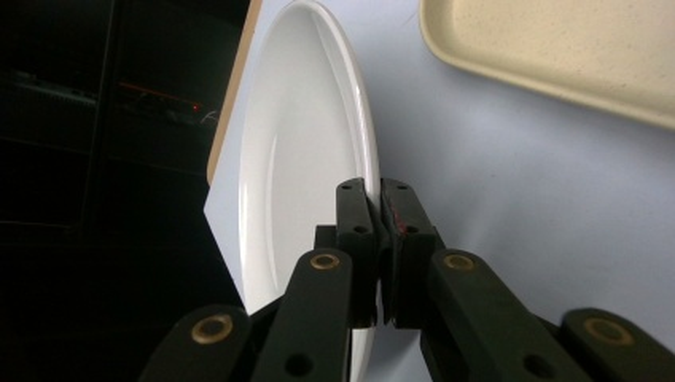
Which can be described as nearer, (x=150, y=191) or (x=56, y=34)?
(x=150, y=191)

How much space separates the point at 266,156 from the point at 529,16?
17.0 centimetres

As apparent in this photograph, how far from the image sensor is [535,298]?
0.367 ft

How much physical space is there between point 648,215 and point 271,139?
19.3 cm

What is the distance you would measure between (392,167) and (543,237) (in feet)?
0.241

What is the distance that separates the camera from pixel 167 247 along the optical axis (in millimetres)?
1184

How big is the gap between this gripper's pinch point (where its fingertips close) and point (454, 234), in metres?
0.044

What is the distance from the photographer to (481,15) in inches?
5.28

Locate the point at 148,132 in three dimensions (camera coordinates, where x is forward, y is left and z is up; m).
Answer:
(1.180, 0.649, 0.201)

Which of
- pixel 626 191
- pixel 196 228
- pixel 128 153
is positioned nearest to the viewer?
pixel 626 191

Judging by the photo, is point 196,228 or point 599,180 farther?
point 196,228

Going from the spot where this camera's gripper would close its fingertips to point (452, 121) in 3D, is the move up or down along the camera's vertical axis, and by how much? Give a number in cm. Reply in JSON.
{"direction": "up", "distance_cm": 3.6}

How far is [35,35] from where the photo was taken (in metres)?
1.308

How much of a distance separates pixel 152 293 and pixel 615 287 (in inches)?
47.43

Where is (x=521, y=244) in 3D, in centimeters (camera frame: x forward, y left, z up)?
(11.7, -6.2, -1.8)

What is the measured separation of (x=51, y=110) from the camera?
1.046m

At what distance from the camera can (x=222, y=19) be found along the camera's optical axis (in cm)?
142.2

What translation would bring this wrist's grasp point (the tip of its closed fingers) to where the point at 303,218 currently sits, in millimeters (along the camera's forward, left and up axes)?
(94, 30, -9)

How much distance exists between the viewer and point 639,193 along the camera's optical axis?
0.311 ft

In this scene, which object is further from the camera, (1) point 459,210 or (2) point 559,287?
(1) point 459,210

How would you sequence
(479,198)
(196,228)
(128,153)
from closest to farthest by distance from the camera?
(479,198)
(128,153)
(196,228)

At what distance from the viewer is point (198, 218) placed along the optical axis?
1312 millimetres

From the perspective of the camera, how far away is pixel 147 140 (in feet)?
3.820

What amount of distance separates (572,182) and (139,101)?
6.099 feet

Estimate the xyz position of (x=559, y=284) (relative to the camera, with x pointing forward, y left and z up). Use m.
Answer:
(0.107, -0.069, -0.029)

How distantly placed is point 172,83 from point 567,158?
1780 mm

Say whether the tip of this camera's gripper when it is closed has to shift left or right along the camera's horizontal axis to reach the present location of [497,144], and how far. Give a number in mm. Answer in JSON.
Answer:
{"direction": "right", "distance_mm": 50}
